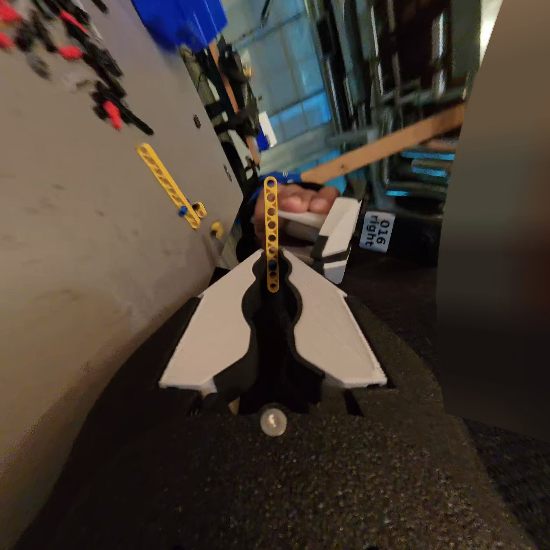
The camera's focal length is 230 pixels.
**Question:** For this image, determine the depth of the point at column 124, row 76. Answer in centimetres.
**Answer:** 18.8 centimeters

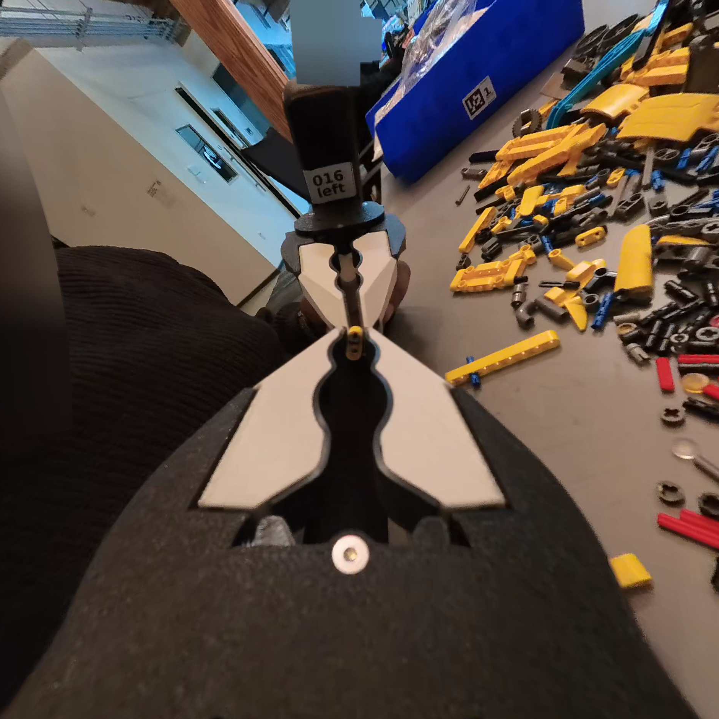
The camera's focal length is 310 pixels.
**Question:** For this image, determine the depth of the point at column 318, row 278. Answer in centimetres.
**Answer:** 18.6 centimeters

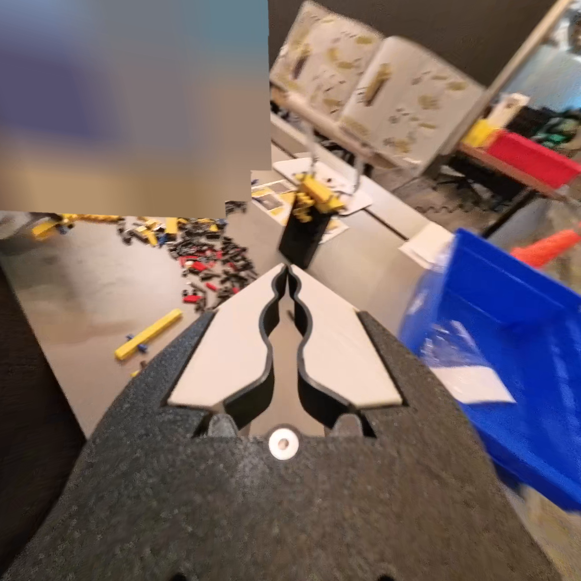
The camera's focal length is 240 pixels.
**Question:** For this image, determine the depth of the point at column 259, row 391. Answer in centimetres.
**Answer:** 6.9 centimeters

